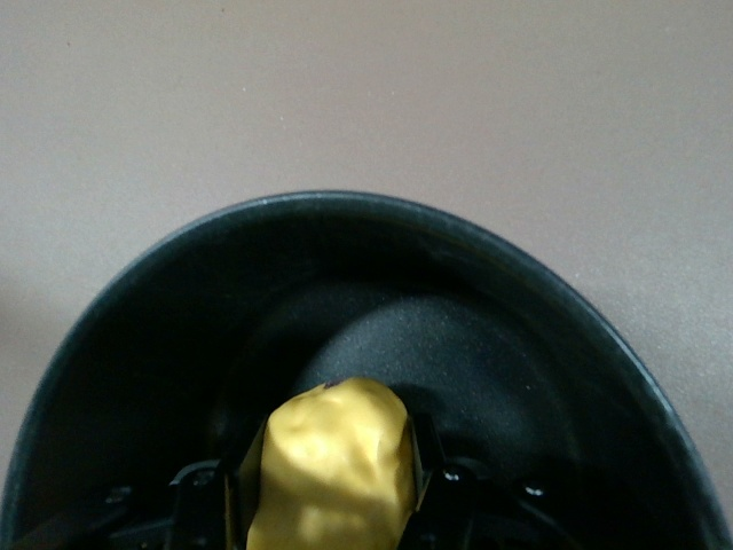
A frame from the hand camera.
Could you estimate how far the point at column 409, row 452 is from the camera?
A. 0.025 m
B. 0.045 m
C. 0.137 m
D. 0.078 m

C

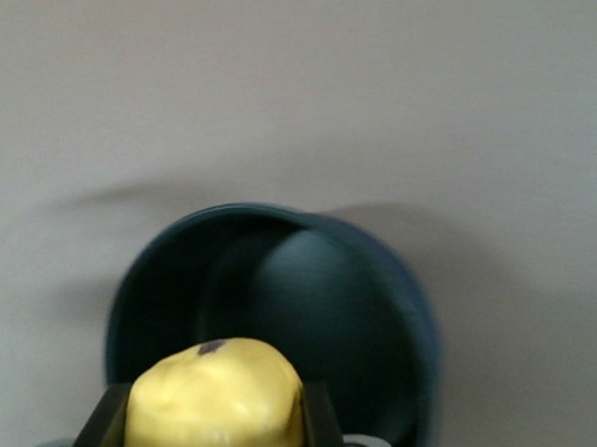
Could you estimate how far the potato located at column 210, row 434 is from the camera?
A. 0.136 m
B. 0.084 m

A

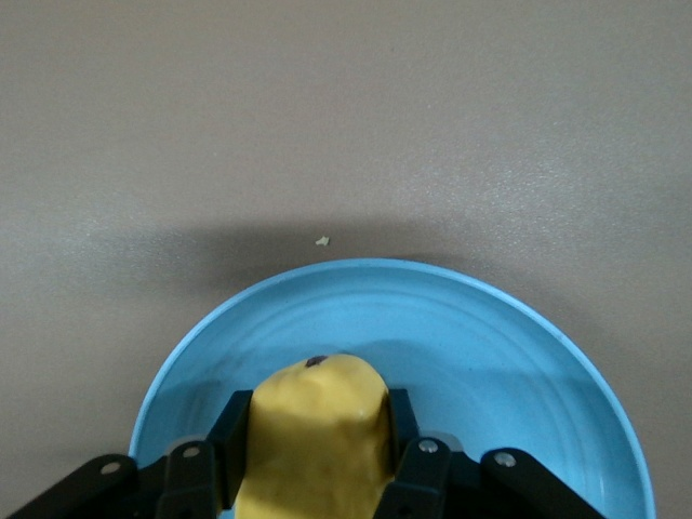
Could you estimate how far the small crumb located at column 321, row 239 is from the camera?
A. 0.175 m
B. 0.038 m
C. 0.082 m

A

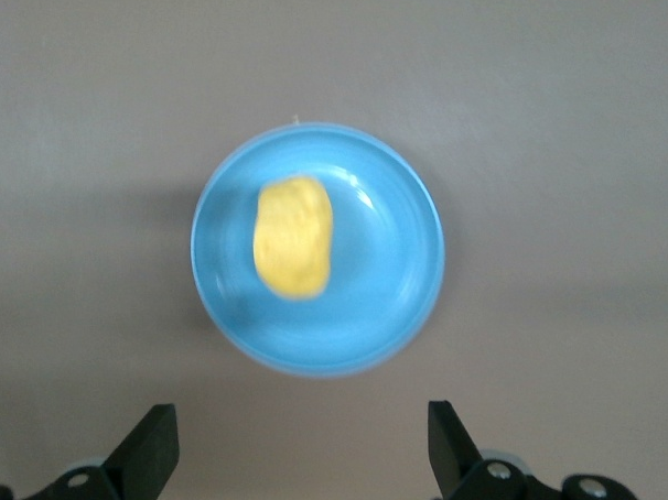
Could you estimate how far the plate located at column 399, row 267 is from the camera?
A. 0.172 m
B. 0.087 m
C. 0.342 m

C

